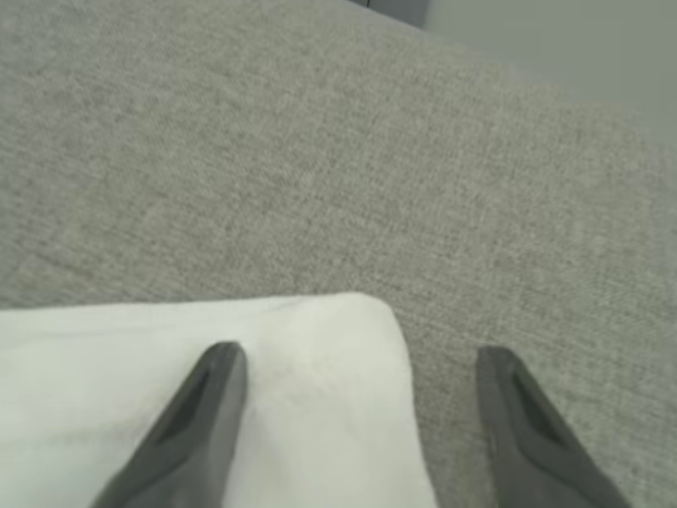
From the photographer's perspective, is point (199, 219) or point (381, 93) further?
point (381, 93)

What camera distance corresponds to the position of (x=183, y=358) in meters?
0.10

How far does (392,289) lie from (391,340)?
16mm

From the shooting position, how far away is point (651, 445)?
109 millimetres

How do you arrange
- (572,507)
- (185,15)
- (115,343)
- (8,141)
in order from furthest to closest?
(185,15), (8,141), (115,343), (572,507)

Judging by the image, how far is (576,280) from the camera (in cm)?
13.0

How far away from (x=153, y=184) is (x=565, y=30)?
38.0 centimetres

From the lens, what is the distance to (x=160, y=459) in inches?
3.03

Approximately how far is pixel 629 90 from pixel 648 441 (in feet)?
1.27

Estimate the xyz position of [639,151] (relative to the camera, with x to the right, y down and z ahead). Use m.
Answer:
(0.077, -0.026, 0.162)

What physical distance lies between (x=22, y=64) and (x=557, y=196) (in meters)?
0.13

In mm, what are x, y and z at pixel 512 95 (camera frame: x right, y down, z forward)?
(45, -41, 167)

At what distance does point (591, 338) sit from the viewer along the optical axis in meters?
0.12

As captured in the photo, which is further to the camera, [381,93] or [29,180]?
[381,93]

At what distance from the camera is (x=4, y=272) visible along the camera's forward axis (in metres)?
0.11

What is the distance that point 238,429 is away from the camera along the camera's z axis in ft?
0.31

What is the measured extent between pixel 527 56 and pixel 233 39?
1.117ft

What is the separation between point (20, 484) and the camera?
8.6 centimetres

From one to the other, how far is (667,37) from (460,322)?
1.225 ft

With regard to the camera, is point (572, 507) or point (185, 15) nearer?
point (572, 507)

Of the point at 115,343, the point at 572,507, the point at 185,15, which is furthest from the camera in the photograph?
the point at 185,15

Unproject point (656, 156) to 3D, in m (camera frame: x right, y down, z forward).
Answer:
(0.081, -0.025, 0.162)

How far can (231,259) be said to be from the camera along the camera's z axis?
0.12 m
